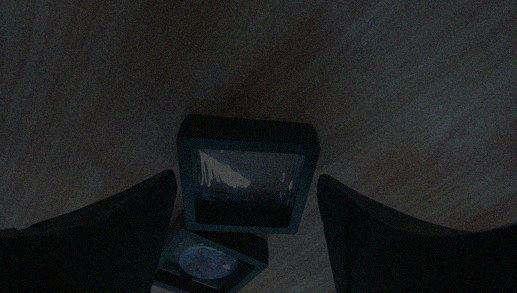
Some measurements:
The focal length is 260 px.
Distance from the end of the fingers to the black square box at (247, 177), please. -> The separation between the fingertips and the black square box at (247, 177) measures 1 mm.
